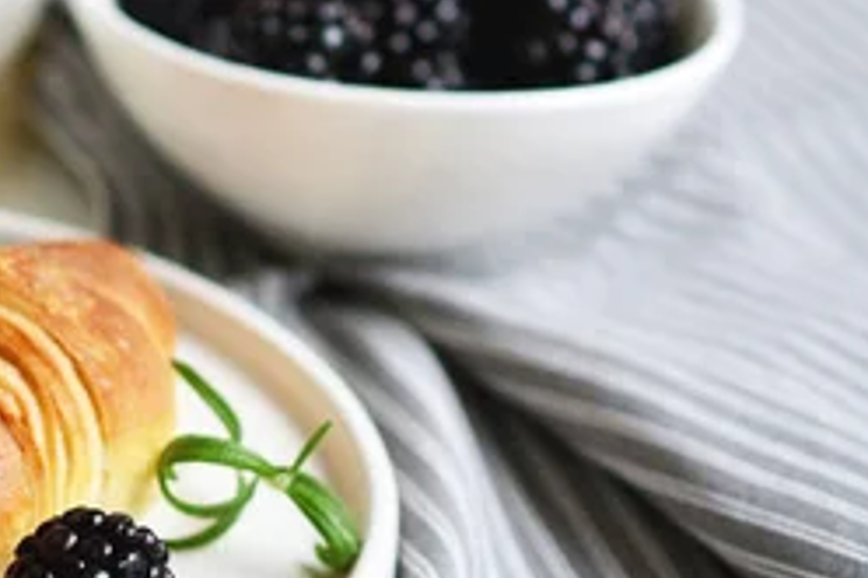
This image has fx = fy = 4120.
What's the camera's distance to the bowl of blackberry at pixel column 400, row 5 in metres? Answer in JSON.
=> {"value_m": 0.589}
